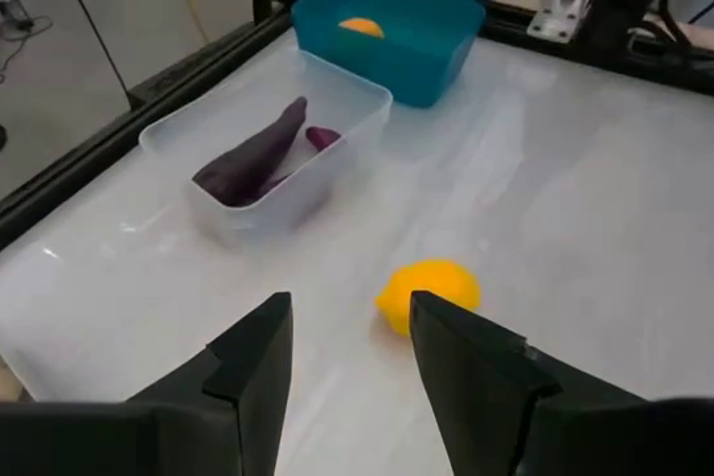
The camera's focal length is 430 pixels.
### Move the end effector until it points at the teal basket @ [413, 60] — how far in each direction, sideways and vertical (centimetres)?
9.1 cm right, then 8.0 cm up

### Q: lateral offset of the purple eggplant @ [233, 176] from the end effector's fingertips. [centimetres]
7.1 cm left

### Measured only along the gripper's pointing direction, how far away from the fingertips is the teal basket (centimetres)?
36.0 cm

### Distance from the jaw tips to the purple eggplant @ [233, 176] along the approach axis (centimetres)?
23.9 cm

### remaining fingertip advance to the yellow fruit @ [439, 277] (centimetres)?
16.1 cm

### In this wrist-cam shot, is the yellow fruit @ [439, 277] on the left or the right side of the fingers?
right

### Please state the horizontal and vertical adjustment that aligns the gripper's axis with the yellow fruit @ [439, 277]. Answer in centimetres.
7.5 cm right, then 6.3 cm down

